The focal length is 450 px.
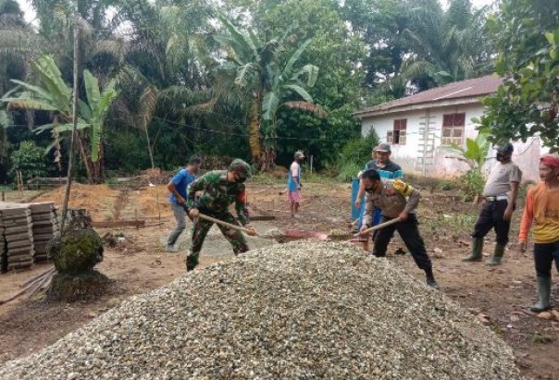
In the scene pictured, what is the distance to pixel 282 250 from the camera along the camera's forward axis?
3.75 m

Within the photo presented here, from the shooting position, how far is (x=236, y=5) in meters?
21.0

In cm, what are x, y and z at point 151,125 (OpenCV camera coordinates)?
(-461, -233, 1625)

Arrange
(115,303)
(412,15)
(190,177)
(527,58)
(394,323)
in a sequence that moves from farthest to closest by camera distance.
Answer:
(412,15)
(190,177)
(115,303)
(527,58)
(394,323)

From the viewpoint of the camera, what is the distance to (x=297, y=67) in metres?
18.0

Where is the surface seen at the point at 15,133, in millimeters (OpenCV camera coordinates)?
(-9248, -1976, 15820)

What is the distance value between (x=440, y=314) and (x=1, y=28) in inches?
676

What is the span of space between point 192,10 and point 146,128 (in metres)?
5.33

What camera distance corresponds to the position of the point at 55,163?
15500mm

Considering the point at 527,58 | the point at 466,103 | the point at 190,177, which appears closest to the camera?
the point at 527,58

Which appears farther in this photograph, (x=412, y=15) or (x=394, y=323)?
(x=412, y=15)

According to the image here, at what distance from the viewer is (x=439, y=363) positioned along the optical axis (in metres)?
2.60

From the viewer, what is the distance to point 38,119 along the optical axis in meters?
16.1

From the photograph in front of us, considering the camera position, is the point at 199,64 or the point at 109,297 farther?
the point at 199,64

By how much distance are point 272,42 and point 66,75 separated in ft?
23.3

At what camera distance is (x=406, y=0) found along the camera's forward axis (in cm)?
2197

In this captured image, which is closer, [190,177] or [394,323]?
[394,323]

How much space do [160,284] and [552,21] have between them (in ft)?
13.6

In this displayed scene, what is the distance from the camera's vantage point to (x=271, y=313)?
105 inches

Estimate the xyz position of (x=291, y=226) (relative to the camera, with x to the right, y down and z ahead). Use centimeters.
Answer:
(20, 64, 796)

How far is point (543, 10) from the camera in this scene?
10.6 ft

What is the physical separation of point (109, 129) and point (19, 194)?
4.37m

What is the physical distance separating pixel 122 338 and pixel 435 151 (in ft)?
41.3
